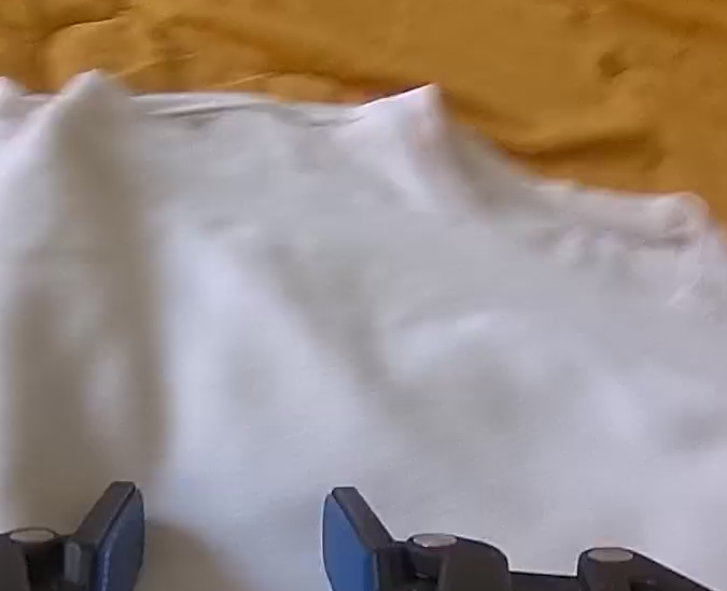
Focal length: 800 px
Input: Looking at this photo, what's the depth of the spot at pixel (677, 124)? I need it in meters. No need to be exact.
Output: about 0.54m
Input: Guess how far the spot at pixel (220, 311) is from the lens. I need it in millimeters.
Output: about 213mm
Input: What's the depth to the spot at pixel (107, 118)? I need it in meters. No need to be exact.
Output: about 0.25m
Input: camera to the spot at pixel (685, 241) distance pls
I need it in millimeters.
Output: about 399mm
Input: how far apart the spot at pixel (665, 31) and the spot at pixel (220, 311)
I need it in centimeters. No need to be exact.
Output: about 69cm
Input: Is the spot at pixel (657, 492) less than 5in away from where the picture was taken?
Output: no
